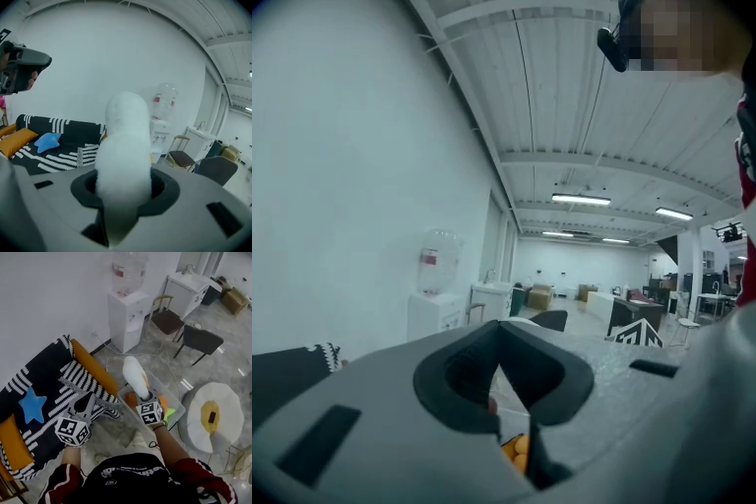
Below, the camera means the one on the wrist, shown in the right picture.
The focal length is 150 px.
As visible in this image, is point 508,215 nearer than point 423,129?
No

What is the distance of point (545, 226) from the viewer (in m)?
4.75

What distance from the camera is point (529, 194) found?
11.294 feet

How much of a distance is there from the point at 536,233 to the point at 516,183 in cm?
229.9

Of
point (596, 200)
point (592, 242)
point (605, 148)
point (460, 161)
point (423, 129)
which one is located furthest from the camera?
point (592, 242)

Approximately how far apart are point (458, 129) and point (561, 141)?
1400 mm

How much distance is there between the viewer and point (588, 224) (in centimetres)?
456.4

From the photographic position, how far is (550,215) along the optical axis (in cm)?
425.9

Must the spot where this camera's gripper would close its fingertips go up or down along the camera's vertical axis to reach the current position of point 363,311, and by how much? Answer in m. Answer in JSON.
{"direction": "down", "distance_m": 0.266}

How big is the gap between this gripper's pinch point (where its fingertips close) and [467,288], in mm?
1849

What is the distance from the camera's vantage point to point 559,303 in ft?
14.61

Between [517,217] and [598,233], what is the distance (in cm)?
277.9

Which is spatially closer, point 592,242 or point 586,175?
point 586,175

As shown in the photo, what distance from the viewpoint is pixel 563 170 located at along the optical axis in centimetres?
235.5

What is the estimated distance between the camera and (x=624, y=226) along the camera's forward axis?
4150 mm

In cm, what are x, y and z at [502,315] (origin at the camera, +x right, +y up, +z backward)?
(-1.4, -86.9, -194.3)

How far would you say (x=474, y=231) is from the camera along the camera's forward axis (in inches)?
73.85

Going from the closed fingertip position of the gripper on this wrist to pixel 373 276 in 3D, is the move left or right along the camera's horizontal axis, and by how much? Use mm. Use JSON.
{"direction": "left", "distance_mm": 692}

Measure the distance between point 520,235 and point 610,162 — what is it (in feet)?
11.58

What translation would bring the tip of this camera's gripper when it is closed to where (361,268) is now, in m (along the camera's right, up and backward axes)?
(-0.701, -0.034, -0.442)

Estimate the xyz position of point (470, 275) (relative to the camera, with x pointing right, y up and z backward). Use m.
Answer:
(-0.439, -0.303, -1.886)

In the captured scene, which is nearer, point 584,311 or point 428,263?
point 428,263

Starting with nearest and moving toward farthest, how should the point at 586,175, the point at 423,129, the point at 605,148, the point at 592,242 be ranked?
the point at 423,129 → the point at 605,148 → the point at 586,175 → the point at 592,242

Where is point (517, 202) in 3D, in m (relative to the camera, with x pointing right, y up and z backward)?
(0.371, 1.357, -3.928)

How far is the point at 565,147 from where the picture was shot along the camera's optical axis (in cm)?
181.5

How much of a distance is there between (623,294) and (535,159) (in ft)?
8.58

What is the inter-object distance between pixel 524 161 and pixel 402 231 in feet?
6.47
